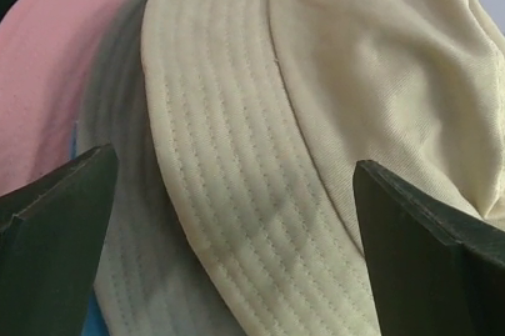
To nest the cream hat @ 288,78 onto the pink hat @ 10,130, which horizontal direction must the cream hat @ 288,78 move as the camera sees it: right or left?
left

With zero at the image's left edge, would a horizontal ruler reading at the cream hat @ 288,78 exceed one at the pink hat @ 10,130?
yes

